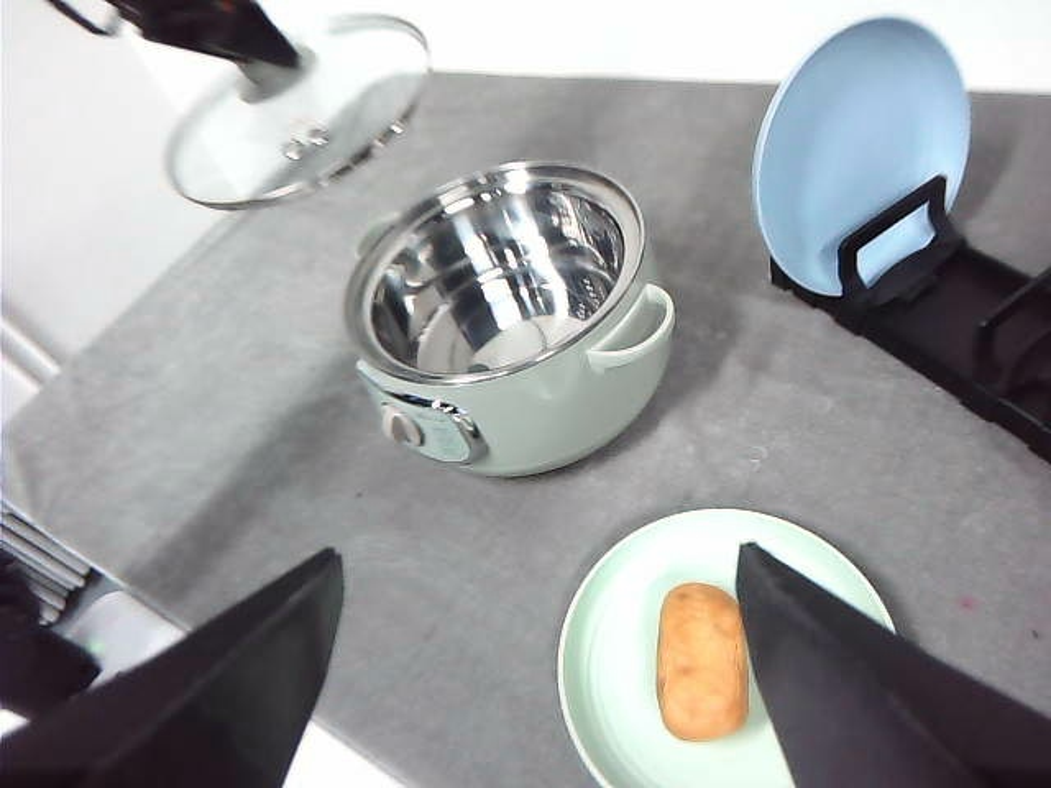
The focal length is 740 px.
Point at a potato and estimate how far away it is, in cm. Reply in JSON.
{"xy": [702, 662], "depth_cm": 42.1}
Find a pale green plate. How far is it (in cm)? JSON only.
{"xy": [616, 631], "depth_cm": 48.8}
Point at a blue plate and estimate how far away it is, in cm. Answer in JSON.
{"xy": [854, 133], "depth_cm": 57.4}
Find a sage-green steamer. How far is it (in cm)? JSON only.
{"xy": [542, 396], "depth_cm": 50.3}
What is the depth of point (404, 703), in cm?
50.6
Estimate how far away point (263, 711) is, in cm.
9.5
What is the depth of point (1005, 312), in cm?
48.7
